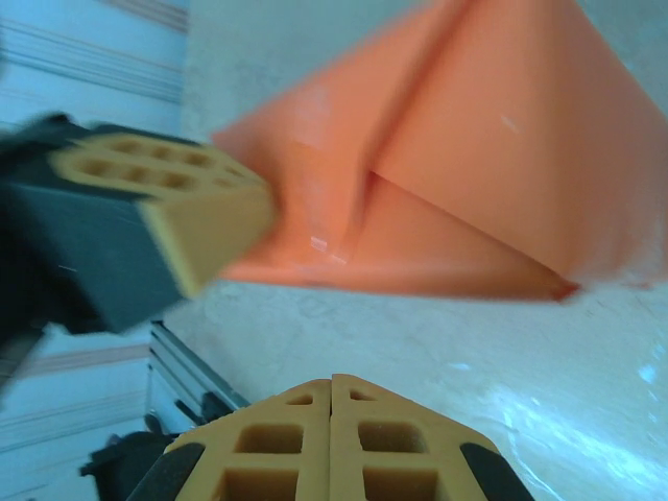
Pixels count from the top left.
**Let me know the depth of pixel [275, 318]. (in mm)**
I'd say 410 mm.

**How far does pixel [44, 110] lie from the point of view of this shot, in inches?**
Looks like 20.7 in.

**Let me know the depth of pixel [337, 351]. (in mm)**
Close to 341 mm.

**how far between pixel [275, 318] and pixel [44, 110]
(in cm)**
41.7 cm

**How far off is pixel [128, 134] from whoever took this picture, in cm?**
Close to 14.6 cm.

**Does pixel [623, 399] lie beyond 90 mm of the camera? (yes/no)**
yes

